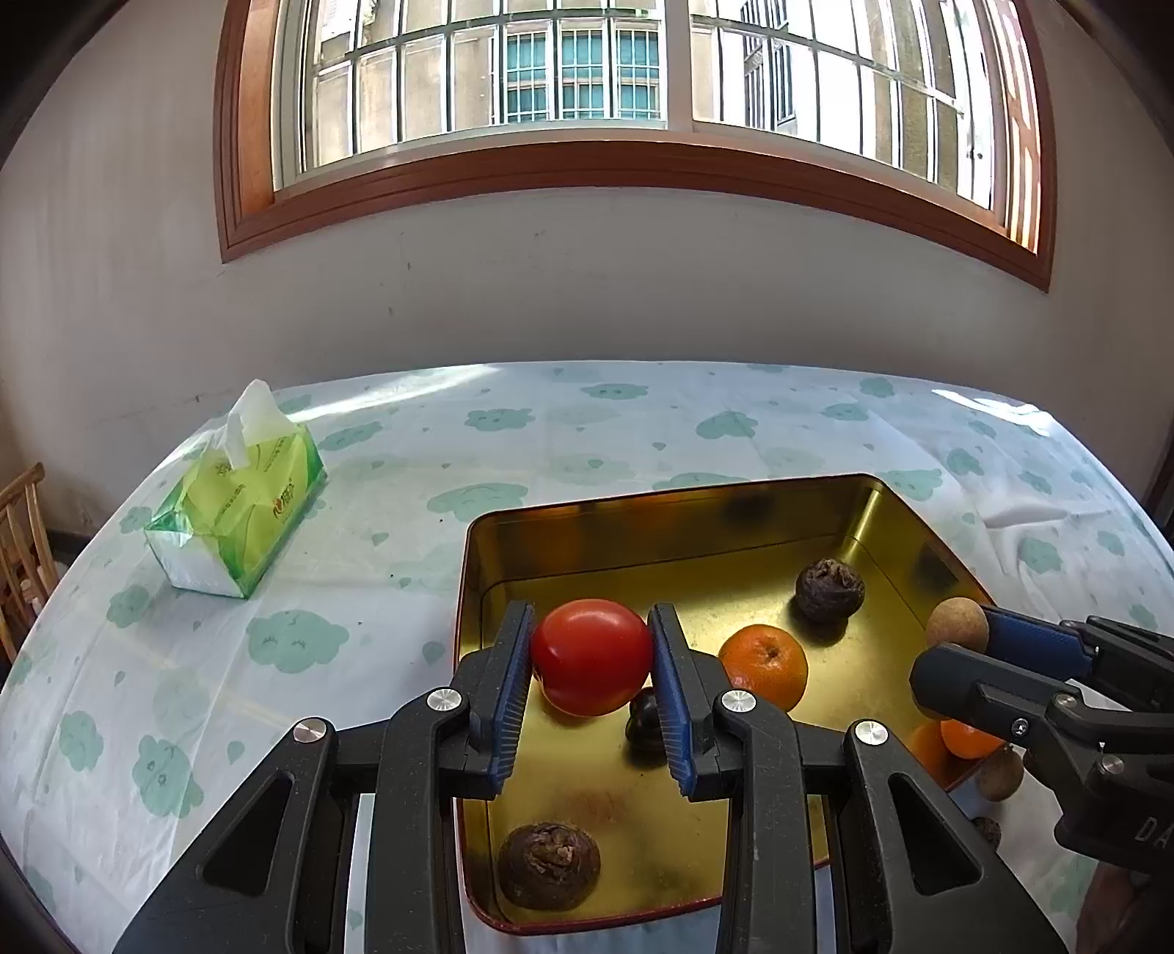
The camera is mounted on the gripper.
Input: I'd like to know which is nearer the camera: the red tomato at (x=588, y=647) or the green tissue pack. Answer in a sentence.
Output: The red tomato is closer.
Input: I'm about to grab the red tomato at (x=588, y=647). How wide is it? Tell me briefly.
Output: Roughly 2.9 centimeters.
